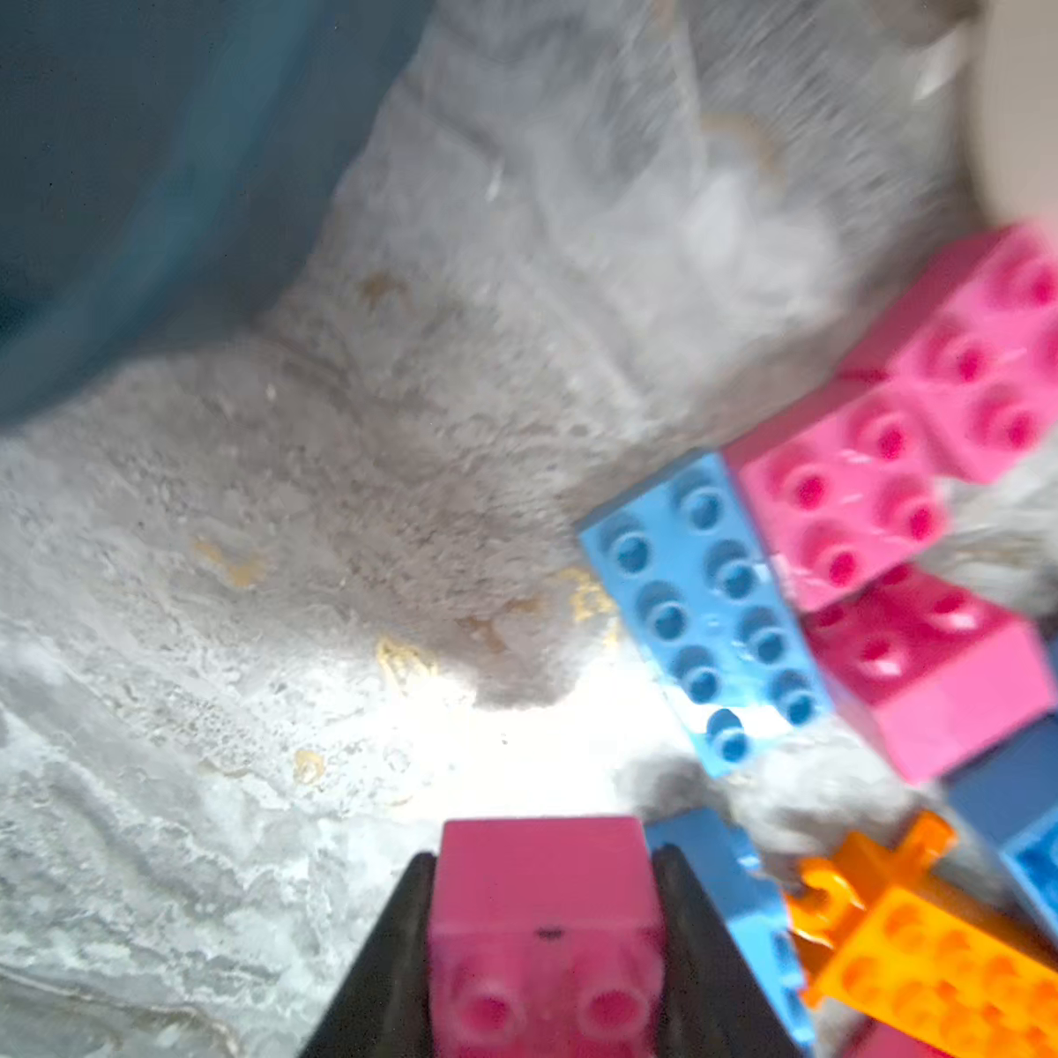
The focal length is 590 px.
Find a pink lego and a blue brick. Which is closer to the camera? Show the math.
Pink lego: pixel (546, 935), depth: about 7.6 cm
Blue brick: pixel (675, 548), depth: about 12.2 cm
Compare the depths: 7.6 < 12.2
Answer: pink lego
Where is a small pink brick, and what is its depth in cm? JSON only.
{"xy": [834, 465], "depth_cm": 11.0}
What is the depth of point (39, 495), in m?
0.12
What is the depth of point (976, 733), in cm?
11.3
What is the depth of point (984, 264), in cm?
10.3
